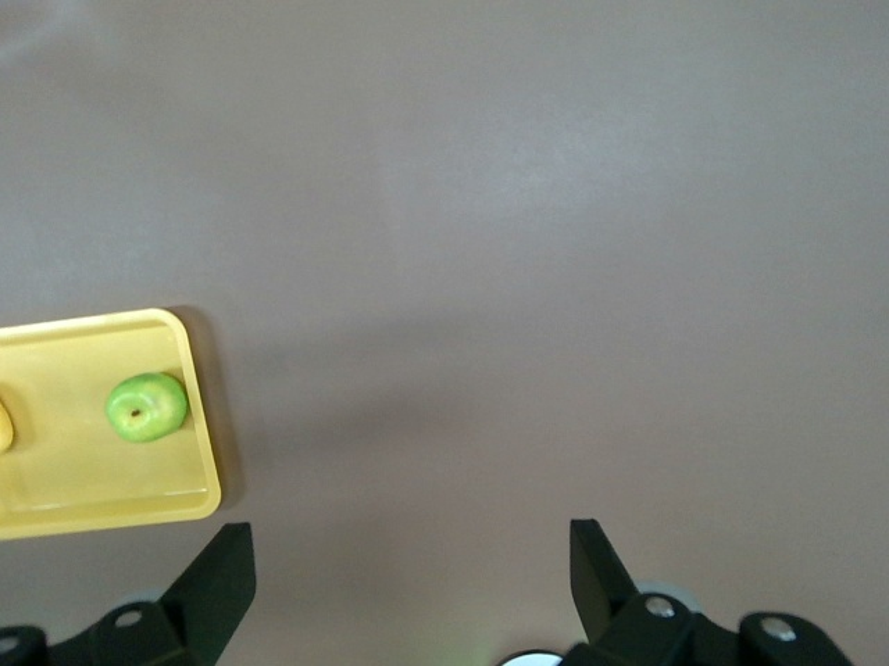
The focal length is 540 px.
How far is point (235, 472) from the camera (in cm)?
67.7
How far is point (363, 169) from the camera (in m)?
0.602
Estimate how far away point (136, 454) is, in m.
0.673
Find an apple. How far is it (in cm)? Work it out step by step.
Pixel: (146, 408)
Edge pixels: (134, 376), (159, 438)
Apparent size = sqrt((159 - 134)^2 + (438 - 376)^2) = 67 px
Physical size: about 7.5 cm
Depth = focal length * physical size / apparent size = 540 * 7.5 / 67 = 60.4 cm
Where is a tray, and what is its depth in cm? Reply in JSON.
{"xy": [72, 477], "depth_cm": 68.3}
